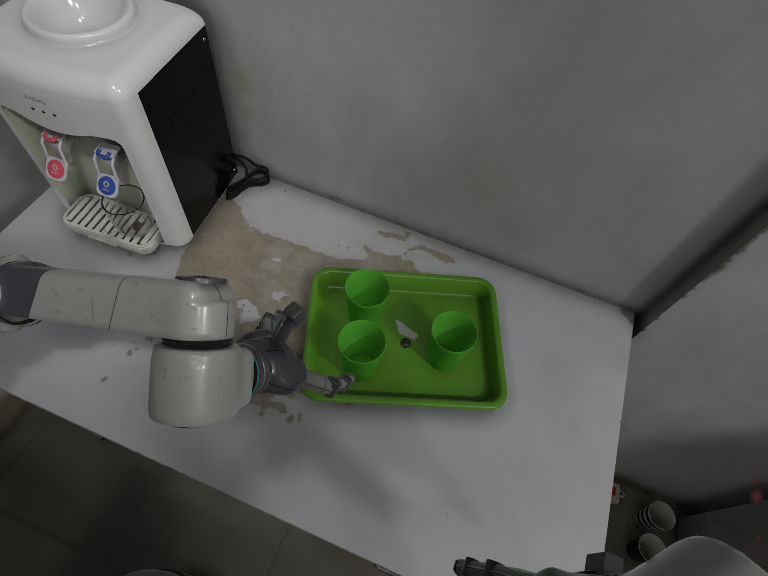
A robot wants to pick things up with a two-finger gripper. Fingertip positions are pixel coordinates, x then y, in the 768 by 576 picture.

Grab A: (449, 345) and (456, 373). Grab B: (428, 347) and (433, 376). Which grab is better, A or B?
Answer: A

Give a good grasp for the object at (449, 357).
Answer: [[421, 340], [468, 366]]

